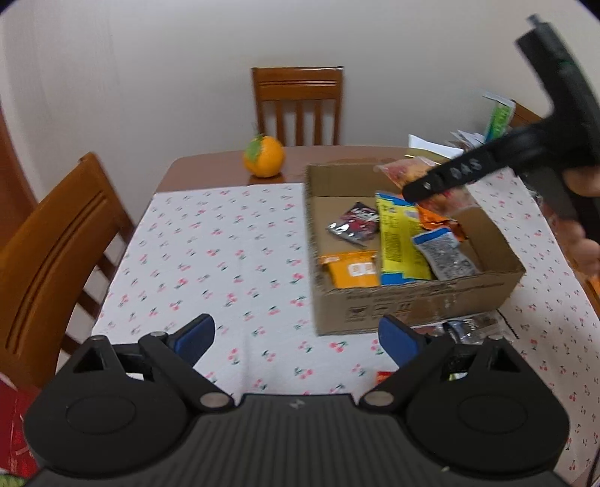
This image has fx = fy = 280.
Q: Is the orange fruit at pixel (263, 154) under 200 millimetres across? Return a boolean.
A: True
Q: If the orange snack packet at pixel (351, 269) is your reference, is the orange fruit at pixel (263, 154) up or down in this image?
A: Up
Q: Considering only the image's vertical axis, to reach the brown cardboard box at pixel (336, 185), which way does the orange snack packet need to move?
A: Up
Q: What depth direction, closer to the camera or farther from it, takes the brown cardboard box at pixel (336, 185) to the orange snack packet?
A: Closer
Q: Would you say the orange fruit at pixel (263, 154) is closer to the viewer than the orange snack packet, or farther from the viewer?
A: Farther
